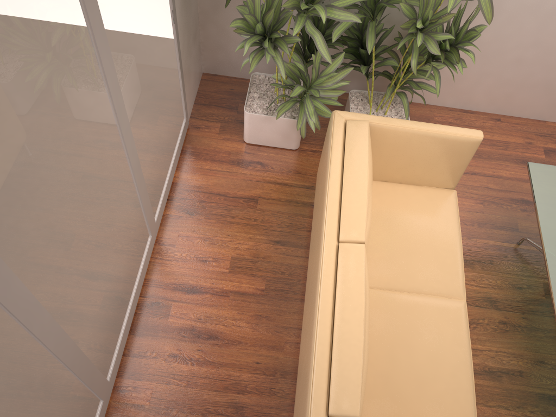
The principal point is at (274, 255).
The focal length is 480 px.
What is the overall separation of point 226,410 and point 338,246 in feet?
3.65

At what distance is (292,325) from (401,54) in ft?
6.52

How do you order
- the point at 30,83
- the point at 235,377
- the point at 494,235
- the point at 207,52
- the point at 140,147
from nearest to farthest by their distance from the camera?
the point at 30,83 < the point at 140,147 < the point at 235,377 < the point at 494,235 < the point at 207,52

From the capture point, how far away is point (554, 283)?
2523mm

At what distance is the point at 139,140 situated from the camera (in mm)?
2500

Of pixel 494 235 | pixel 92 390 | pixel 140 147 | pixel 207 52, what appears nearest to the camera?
pixel 92 390

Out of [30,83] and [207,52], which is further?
[207,52]

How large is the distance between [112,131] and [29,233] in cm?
75

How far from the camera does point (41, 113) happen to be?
149 cm

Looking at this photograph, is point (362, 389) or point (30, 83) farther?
point (362, 389)

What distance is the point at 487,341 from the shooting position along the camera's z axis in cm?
294

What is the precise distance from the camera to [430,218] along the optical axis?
2.84m

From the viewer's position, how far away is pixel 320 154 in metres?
3.59

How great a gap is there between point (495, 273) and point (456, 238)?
61cm

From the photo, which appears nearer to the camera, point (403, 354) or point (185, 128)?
point (403, 354)

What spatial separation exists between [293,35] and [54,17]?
4.04ft

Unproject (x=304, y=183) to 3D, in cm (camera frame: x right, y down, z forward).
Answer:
(22, -52, 344)

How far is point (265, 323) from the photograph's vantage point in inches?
114

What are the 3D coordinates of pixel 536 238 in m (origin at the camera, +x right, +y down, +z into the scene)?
(1.83, -0.11, 3.35)

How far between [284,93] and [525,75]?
1853 millimetres

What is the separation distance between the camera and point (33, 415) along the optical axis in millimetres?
1727

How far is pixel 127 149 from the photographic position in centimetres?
232

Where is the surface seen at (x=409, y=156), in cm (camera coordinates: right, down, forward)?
(80, -58, 282)
